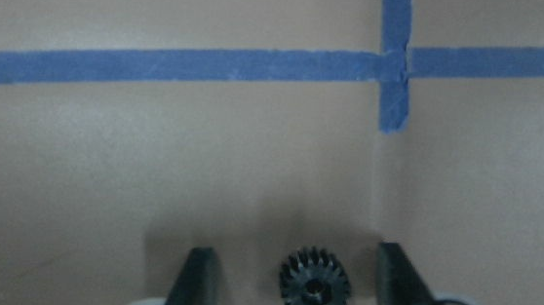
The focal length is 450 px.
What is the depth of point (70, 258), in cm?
14.7
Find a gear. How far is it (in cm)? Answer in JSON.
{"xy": [316, 288], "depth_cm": 14.7}
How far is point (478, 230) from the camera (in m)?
0.153
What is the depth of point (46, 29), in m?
0.141
